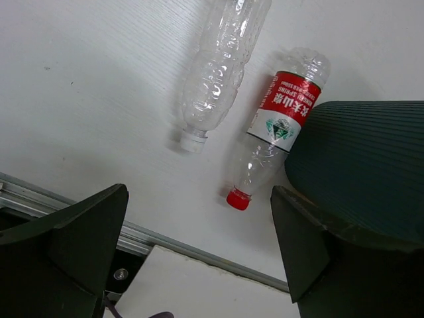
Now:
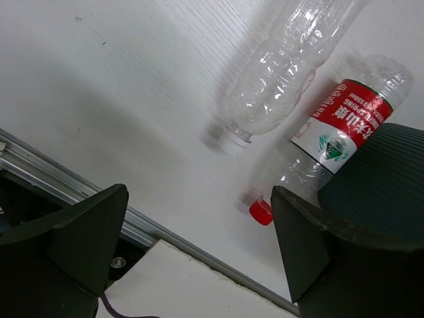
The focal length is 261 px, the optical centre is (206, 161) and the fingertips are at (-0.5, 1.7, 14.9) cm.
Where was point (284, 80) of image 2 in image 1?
[220, 80]
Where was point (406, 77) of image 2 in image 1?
[321, 60]
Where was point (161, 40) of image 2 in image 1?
[118, 71]
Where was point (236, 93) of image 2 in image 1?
[186, 100]
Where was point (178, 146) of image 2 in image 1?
[149, 156]
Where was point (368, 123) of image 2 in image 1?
[302, 102]
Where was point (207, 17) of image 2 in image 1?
[152, 46]
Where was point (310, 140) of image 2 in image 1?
[260, 127]
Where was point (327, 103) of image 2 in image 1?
[267, 94]
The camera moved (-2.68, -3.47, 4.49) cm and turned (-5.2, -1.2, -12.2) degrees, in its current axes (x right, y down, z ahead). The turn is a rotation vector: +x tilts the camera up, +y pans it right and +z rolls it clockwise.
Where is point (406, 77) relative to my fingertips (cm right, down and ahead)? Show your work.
Same point in image 1: (321, 60)
Lens distortion: small
With the camera's turn undone = (321, 60) rotated by (5.2, 1.2, 12.2) degrees = (354, 60)
Parallax in x = 354 − 406 = -52 px
Pixels from centre = 354 − 206 = 148 px
Depth = (focal length × move right − pixels from centre × move ahead) ÷ parallax = (261 × (-2.68) − 148 × 4.49) ÷ (-52) = (-699.48 − 664.52) ÷ (-52) = -1364 ÷ (-52) = 26.2 cm
Right of the camera ≈ 20.3 cm
Down from the camera ≈ -8.6 cm
Offset = (right, down, depth) − fingertips = (20.3, -8.6, 26.2) − (-0.5, 1.7, 14.9) = (20.8, -10.3, 11.3) cm
Between the fingers? no
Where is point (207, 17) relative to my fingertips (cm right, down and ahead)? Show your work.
Same point in image 1: (152, 46)
Lens distortion: small
With the camera's turn undone = (152, 46) rotated by (5.2, 1.2, 12.2) degrees = (184, 8)
Parallax in x = 184 − 207 = -23 px
Pixels from centre = 184 − 206 = -22 px
Depth = (focal length × move right − pixels from centre × move ahead) ÷ parallax = (261 × (-2.68) − (-22) × 4.49) ÷ (-23) = (-699.48 − (-98.78)) ÷ (-23) = -600.7 ÷ (-23) = 26.1 cm
Right of the camera = (x − centre x) × depth ÷ focal length = (207 − 206) × 26.1 ÷ 261 = 0.1 cm
Down from the camera = (y − centre y) × depth ÷ focal length = (17 − 161) × 26.1 ÷ 261 = -14.4 cm
Offset = (right, down, depth) − fingertips = (0.1, -14.4, 26.1) − (-0.5, 1.7, 14.9) = (0.6, -16.1, 11.2) cm
Between the fingers? no
